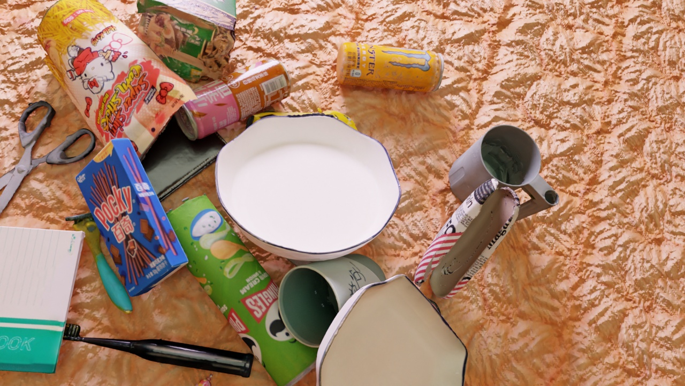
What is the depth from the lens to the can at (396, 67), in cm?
69.8
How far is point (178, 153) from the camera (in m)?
0.611
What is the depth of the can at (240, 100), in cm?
62.8
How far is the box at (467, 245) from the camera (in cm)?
60.4
